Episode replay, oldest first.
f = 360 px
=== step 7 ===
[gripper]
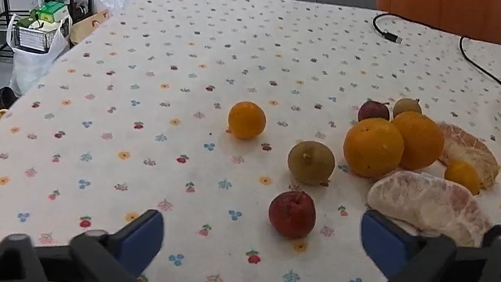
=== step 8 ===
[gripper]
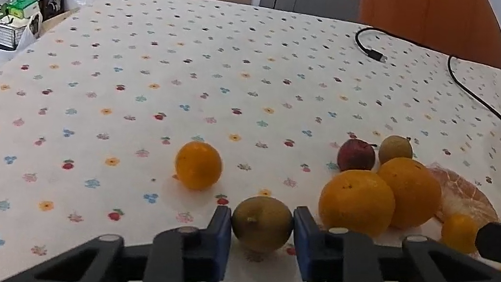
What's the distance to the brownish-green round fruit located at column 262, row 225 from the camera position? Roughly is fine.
approx. 141 millimetres
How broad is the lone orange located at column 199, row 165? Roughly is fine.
approx. 26 millimetres
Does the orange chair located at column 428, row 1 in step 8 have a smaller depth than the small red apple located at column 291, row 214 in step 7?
no
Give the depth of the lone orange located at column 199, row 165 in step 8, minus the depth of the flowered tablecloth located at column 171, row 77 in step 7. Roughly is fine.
-115 millimetres
